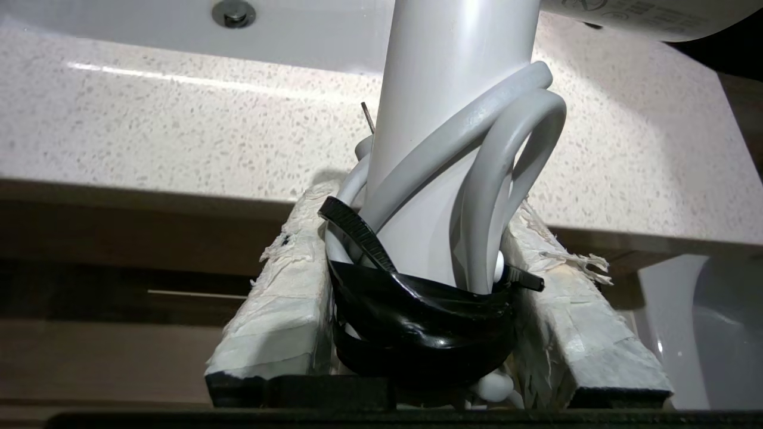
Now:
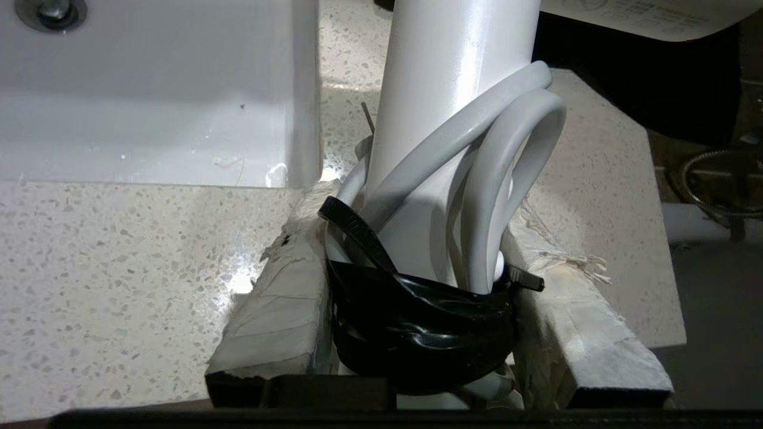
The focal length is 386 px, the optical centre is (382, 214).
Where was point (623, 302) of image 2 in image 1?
[715, 201]
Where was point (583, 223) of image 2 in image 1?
[666, 135]
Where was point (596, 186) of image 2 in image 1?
[677, 110]
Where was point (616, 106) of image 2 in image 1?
[690, 57]
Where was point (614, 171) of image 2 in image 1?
[693, 102]
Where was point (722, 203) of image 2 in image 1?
out of view
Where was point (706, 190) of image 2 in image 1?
out of view
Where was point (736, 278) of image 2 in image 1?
out of view
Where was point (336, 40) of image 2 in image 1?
out of view
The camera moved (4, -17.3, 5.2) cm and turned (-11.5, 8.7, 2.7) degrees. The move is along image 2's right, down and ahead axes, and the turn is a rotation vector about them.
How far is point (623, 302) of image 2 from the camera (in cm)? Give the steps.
Same point in image 1: (715, 201)
Lens distortion: small
With the camera's turn undone = (715, 201) rotated by (11.5, -8.7, -2.7) degrees = (629, 114)
Shift in y = 114 - 302 = -188 px
Pixels from centre = 114 - 214 = -100 px
Depth = (focal length * move down - pixels from centre * move ahead) / shift = (386 * (-17.3) - (-100) * 5.2) / (-188) = (-6677.8 - (-520)) / (-188) = -6157.8 / (-188) = 32.8 cm
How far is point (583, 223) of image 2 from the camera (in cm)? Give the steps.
Same point in image 1: (666, 135)
Lens distortion: small
With the camera's turn undone = (666, 135) rotated by (11.5, -8.7, -2.7) degrees = (593, 49)
Shift in y = 49 - 223 = -174 px
Pixels from centre = 49 - 214 = -165 px
Depth = (focal length * move down - pixels from centre * move ahead) / shift = (386 * (-17.3) - (-165) * 5.2) / (-174) = (-6677.8 - (-858)) / (-174) = -5819.8 / (-174) = 33.4 cm
